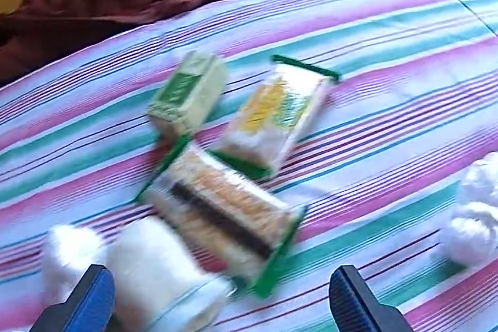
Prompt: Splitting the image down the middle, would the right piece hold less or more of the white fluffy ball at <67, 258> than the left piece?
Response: less

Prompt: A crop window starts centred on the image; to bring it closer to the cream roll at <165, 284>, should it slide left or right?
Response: left

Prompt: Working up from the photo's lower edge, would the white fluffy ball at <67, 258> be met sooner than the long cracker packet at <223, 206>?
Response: yes

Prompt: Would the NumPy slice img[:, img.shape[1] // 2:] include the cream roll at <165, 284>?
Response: no

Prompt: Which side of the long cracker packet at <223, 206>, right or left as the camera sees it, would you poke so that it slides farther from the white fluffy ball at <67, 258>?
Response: left

